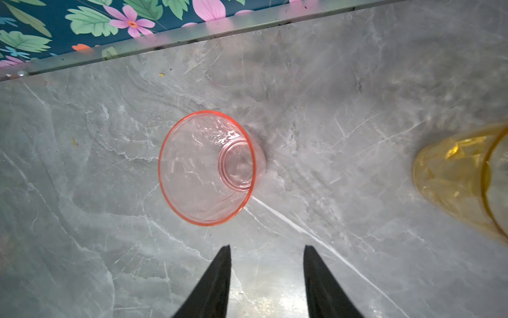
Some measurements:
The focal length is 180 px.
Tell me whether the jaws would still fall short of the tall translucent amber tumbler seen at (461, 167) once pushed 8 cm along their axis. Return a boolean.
False
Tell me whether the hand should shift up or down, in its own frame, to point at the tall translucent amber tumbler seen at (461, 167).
Up.
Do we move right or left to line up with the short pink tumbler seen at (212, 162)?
Left.
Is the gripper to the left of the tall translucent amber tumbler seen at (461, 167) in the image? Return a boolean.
True
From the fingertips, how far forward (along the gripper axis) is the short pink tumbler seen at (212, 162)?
14.2 cm.
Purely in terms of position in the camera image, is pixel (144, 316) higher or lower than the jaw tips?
Lower.
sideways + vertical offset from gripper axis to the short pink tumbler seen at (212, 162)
6.6 cm to the left; 2.7 cm down.
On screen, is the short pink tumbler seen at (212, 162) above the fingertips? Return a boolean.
True.
